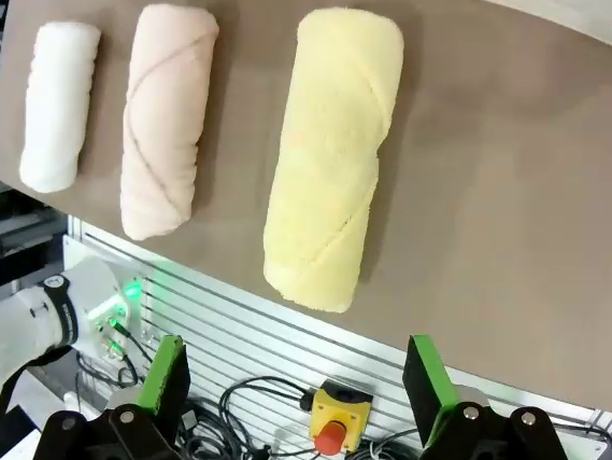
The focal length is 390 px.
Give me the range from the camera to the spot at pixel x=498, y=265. 27.8 cm.
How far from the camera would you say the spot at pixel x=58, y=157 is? 38.5 cm.
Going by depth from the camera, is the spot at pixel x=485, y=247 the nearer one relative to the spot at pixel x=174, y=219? Yes.
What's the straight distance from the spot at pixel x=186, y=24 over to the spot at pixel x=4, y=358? 54.1 cm.
